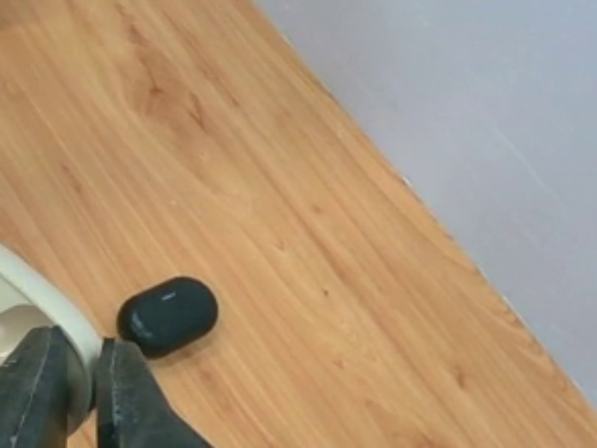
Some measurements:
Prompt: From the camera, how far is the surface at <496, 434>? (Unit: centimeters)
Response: ~59.9cm

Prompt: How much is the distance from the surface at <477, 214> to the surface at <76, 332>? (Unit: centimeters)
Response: ~56.1cm

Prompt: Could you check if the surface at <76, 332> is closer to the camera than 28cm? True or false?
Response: true

